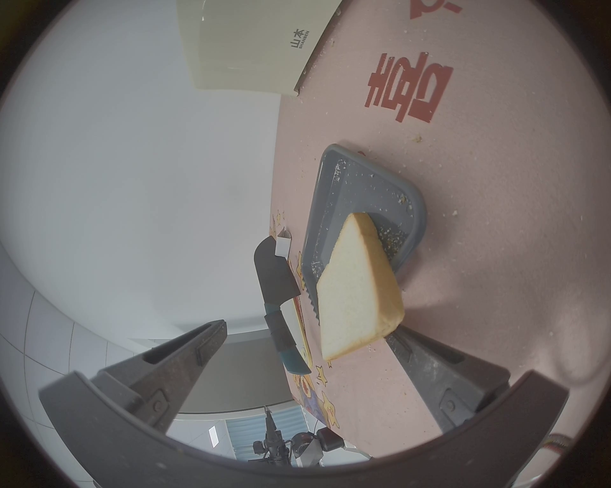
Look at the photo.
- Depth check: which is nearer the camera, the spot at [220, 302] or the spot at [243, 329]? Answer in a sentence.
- I'd say the spot at [220, 302].
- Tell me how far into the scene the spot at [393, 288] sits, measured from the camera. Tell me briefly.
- Maybe 6.3 centimeters.
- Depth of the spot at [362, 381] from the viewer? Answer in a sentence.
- I'd say 11.9 centimeters.
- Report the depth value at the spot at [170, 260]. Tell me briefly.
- Looks like 56.9 centimeters.
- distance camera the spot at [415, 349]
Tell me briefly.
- Roughly 6.1 centimeters from the viewpoint.
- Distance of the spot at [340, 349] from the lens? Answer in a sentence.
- It's about 8.8 centimeters away.
